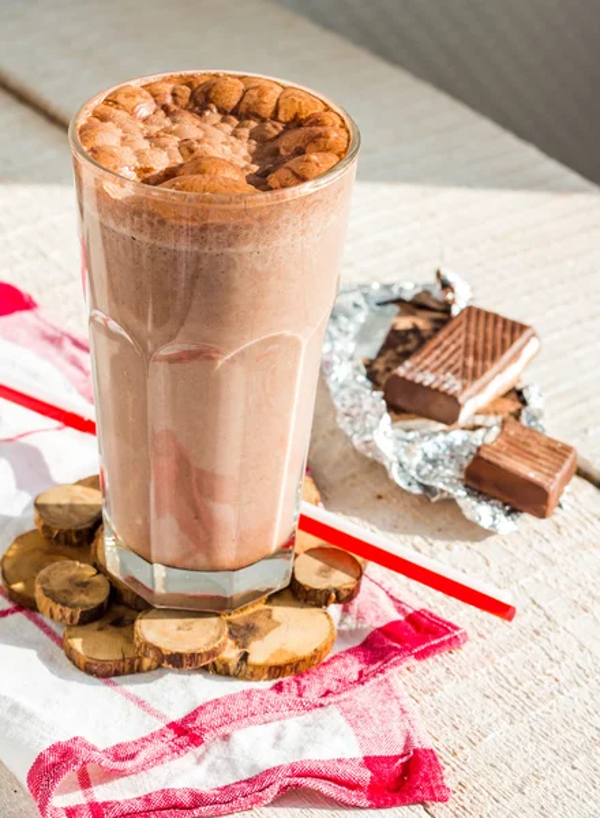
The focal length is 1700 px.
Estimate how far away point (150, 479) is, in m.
0.537
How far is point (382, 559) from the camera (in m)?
0.572
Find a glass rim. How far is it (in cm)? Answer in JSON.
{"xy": [216, 197], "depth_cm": 46.4}
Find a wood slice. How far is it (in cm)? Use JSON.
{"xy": [276, 641], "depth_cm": 54.6}
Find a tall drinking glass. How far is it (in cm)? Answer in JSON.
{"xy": [205, 372], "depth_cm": 50.7}
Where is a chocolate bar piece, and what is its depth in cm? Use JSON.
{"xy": [462, 367], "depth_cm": 66.2}
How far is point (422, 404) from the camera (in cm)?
65.5
